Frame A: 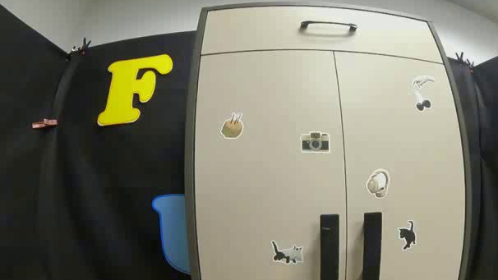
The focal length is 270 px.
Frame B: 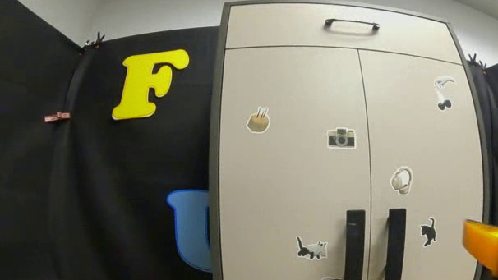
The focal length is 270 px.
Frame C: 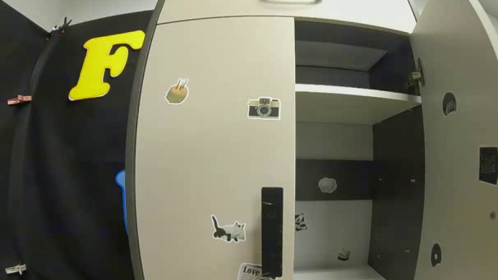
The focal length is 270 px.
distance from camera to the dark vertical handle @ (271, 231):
33.6 centimeters
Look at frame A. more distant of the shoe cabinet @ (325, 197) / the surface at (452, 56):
The surface at (452, 56)
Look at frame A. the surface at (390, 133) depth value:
42.3 centimeters
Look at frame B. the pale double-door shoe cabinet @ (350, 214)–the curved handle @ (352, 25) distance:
43.3 centimeters
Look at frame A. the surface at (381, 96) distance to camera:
44.3 centimeters
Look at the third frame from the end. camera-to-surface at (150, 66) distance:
92.8 centimeters
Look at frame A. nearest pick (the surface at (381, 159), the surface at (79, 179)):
The surface at (381, 159)
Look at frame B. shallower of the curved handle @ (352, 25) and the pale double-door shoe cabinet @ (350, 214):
The pale double-door shoe cabinet
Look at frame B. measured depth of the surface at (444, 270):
33.5 centimeters
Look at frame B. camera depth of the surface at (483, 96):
77.8 centimeters
